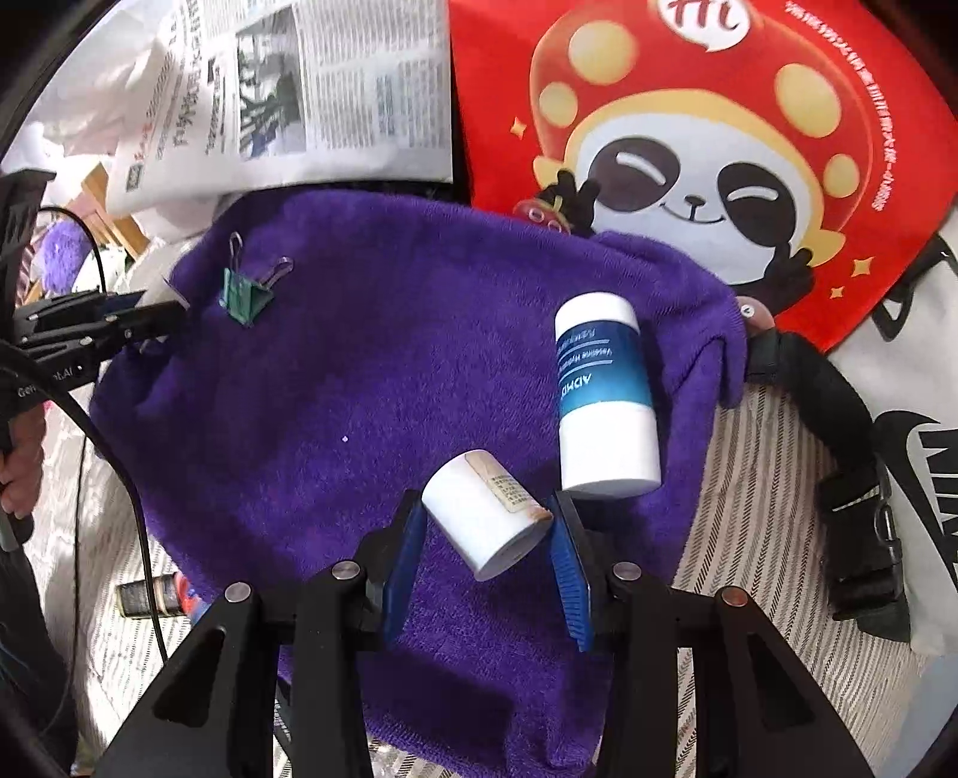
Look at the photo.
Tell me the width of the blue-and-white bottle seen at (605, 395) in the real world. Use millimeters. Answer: 33 millimeters
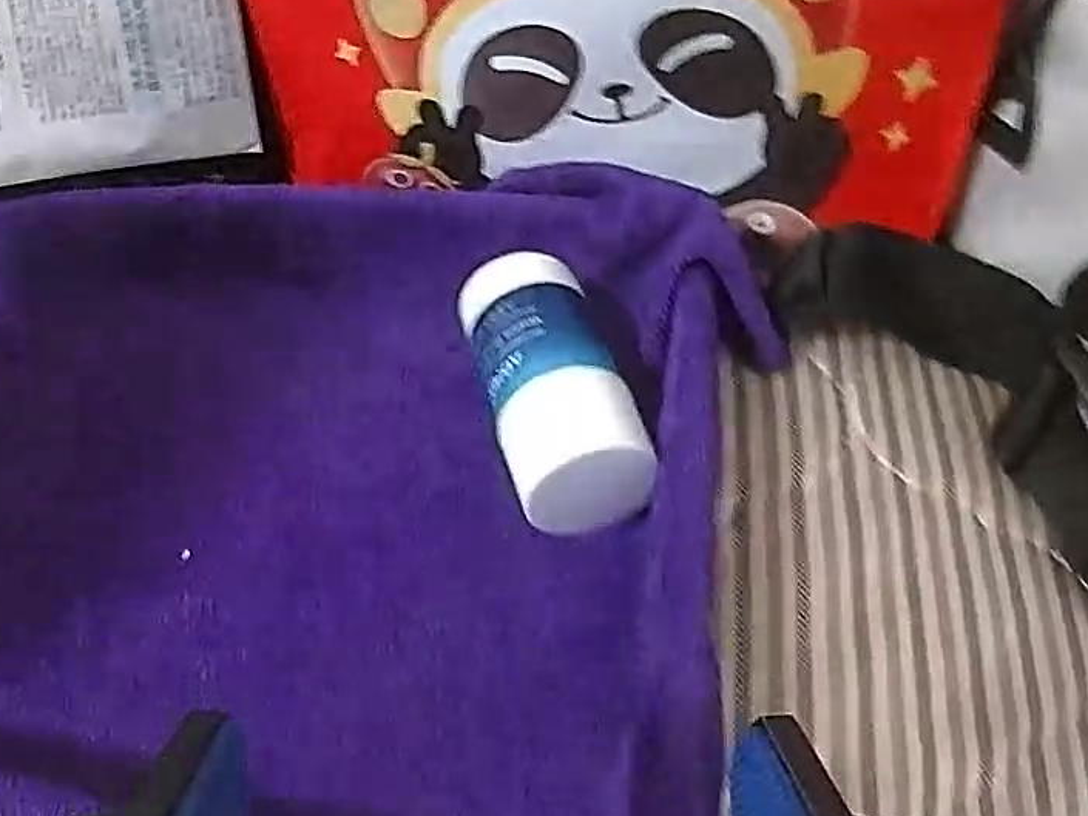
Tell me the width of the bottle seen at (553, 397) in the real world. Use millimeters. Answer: 34 millimeters
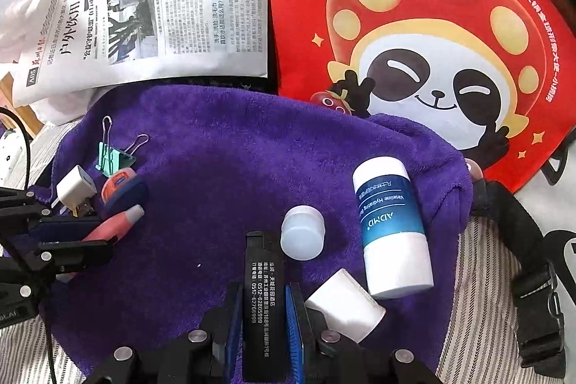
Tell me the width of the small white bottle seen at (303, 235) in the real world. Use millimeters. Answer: 22 millimeters
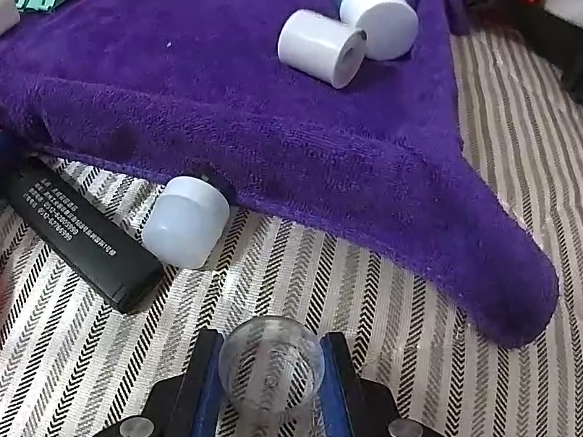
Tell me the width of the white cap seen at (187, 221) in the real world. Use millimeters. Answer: 23 millimeters
